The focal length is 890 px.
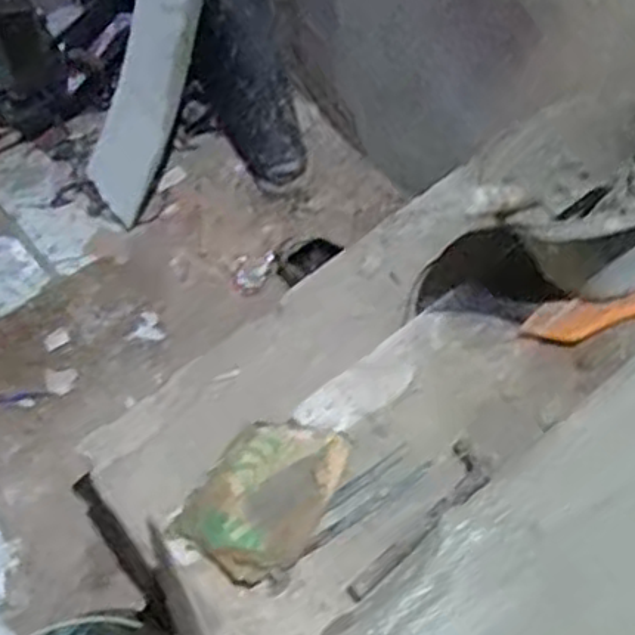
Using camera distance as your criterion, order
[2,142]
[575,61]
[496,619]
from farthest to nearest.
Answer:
[2,142] → [575,61] → [496,619]

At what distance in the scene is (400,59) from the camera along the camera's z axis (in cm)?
172.8

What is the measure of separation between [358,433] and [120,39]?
130.2cm

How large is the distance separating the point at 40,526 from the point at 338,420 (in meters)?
0.773

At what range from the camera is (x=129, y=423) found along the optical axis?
1406mm

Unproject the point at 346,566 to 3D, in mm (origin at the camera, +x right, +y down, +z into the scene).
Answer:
(32, 277, 983)

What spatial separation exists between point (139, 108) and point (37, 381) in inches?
22.90

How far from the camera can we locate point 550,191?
1.160m

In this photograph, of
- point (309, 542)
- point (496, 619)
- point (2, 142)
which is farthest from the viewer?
point (2, 142)

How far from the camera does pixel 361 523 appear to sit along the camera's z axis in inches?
39.37

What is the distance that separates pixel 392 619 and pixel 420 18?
1.210 m

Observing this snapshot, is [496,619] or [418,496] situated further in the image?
[418,496]

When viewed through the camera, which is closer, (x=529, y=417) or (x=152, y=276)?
(x=529, y=417)

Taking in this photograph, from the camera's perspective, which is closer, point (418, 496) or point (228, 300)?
point (418, 496)

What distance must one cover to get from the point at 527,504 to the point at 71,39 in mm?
1683

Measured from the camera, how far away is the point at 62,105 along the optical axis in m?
2.066

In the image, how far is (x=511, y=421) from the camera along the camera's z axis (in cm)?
104.6

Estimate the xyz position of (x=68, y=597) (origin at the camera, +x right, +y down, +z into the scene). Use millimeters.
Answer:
(-415, 468, 1501)

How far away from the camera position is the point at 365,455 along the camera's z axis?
40.77 inches

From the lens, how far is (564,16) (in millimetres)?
1220

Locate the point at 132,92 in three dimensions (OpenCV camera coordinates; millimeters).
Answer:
(-371, -452, 1827)

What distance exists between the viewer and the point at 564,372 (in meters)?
1.069

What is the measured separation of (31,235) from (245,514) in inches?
45.36
